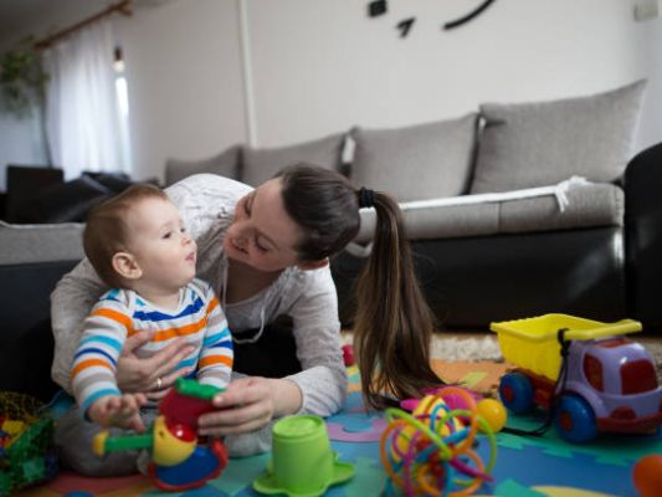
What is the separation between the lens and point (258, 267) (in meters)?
1.02

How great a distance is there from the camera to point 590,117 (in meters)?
2.20

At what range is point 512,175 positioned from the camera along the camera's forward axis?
7.49 feet

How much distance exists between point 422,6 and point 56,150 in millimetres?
3672

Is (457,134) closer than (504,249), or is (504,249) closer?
(504,249)

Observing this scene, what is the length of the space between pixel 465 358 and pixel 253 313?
699mm

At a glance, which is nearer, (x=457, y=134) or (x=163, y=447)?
(x=163, y=447)

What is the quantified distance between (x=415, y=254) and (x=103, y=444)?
1306 millimetres

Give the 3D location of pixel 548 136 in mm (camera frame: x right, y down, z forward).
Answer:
(911, -471, 2255)

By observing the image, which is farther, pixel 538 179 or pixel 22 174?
pixel 22 174

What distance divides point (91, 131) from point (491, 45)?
346 cm

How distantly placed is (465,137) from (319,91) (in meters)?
1.24

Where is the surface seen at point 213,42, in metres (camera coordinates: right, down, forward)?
(-0.86, -1.50, 3.93)

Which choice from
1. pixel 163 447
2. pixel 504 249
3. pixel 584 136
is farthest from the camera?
pixel 584 136

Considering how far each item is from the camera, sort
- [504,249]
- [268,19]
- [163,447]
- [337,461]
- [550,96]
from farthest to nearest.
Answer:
[268,19] → [550,96] → [504,249] → [337,461] → [163,447]

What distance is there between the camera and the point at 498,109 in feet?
8.04

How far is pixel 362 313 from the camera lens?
1.10 m

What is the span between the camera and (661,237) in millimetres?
1613

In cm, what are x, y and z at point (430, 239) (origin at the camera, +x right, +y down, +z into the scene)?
(36, -3, 198)

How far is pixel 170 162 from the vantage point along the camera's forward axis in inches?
146

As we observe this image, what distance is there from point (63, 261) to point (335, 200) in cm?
137

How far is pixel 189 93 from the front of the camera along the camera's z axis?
13.5ft

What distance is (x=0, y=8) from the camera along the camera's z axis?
4.64 metres
